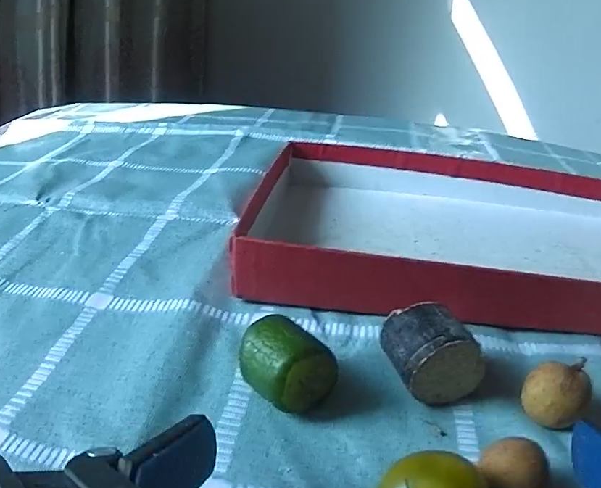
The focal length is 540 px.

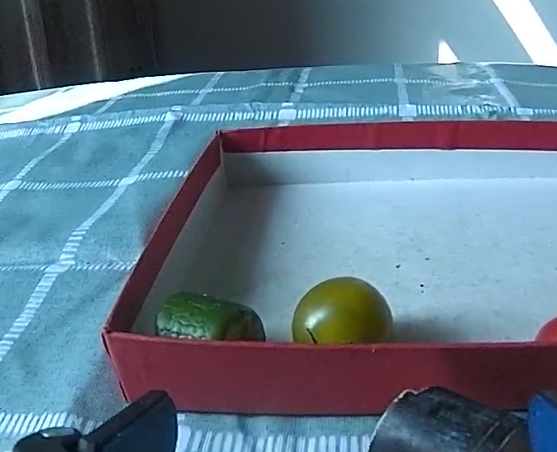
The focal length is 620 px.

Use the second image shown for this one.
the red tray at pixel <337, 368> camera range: 181 mm.
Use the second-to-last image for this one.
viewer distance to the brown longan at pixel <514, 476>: 152 mm.
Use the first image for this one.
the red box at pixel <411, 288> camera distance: 251 mm.
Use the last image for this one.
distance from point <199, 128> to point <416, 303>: 256 mm.
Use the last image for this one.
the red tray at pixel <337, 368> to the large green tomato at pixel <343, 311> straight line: 24 mm.
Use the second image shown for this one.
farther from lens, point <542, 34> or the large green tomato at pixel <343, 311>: Point <542, 34>.
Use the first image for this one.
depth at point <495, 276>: 241 mm.
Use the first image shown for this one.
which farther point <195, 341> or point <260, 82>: Point <260, 82>.
